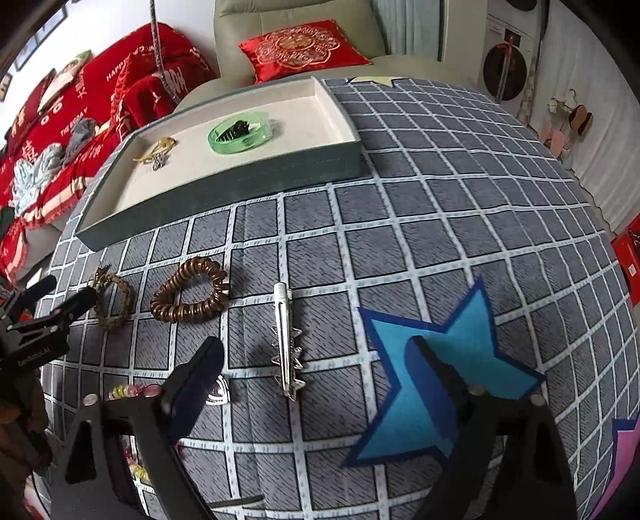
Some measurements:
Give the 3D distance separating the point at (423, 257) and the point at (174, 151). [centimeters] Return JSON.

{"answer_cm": 30.6}

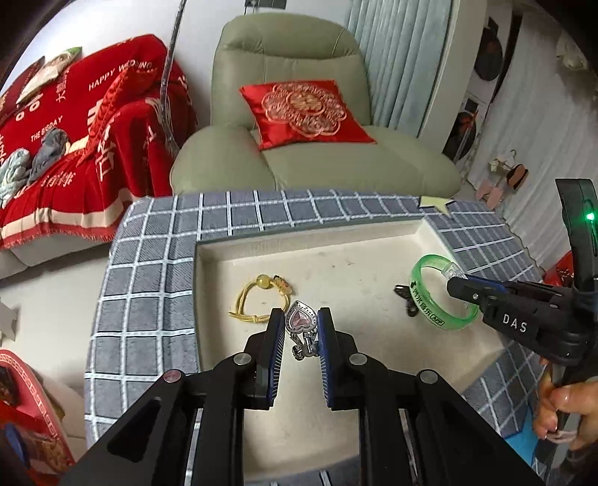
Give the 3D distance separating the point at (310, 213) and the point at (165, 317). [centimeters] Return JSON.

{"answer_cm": 22.1}

